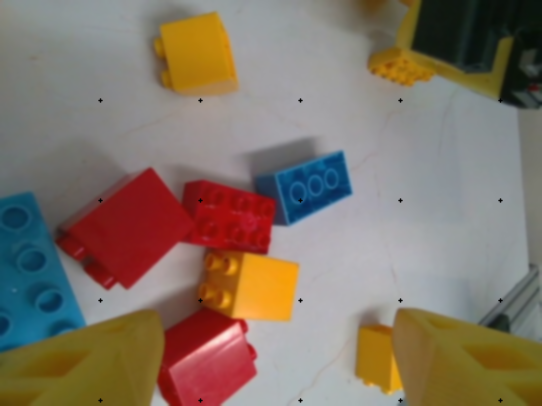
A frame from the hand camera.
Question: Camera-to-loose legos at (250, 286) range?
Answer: ~163 mm

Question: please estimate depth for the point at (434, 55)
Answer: ~209 mm

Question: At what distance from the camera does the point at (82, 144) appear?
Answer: ~146 mm

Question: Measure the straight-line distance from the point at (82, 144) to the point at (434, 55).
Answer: ~209 mm

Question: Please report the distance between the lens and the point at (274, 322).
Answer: ~213 mm

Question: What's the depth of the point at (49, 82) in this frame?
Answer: ~139 mm

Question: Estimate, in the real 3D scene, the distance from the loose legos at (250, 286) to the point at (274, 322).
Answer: ~63 mm

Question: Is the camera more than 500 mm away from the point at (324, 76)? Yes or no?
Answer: no

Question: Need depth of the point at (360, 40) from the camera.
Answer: ~281 mm

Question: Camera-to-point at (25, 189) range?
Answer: ~133 mm

